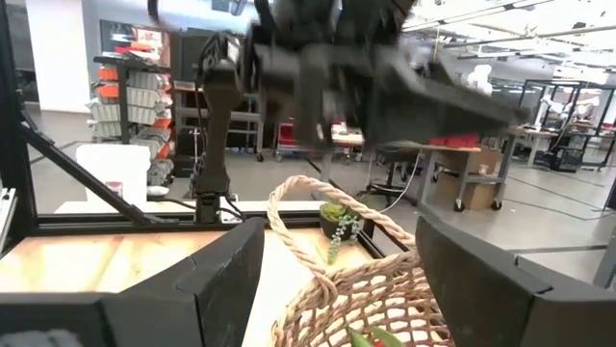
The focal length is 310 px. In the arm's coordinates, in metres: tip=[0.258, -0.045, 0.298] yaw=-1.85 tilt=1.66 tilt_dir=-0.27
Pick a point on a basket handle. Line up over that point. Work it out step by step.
Basket handle: at (295, 181)
Going straight down, the gripper lands: below the picture
Offset right in the picture ≈ -0.022 m
Offset up in the picture ≈ 0.217 m
Picture right, in the arm's axes = (cos(yaw), sin(yaw)) = (cos(-1.85), sin(-1.85)) = (-0.276, -0.961)
Picture up, in the arm's axes = (-sin(yaw), cos(yaw)) = (0.961, -0.276)
Move = offset right × picture right + offset up × picture up = -0.022 × (-0.276, -0.961) + 0.217 × (0.961, -0.276) = (0.215, -0.039) m
Goal = tip + move = (0.258, -0.045) + (0.215, -0.039) = (0.473, -0.084) m
Length of the move = √(0.215² + (-0.039)²) = 0.219 m
Lined up already (within 0.02 m)? 0.219 ≥ 0.02, so no
